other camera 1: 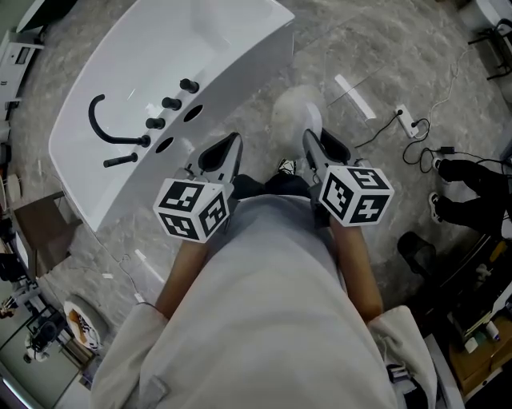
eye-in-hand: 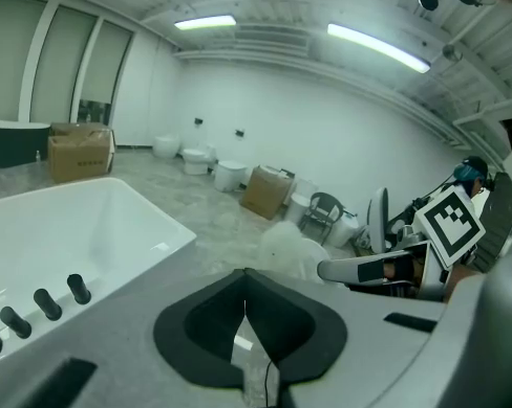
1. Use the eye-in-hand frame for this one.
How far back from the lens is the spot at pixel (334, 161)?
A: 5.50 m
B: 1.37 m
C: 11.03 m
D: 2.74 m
D
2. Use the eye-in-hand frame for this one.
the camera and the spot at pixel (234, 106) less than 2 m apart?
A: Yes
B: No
B
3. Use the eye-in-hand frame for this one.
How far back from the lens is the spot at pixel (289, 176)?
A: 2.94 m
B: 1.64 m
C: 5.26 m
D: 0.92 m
A
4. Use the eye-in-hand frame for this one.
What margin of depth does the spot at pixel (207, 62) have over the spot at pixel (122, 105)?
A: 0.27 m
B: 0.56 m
B
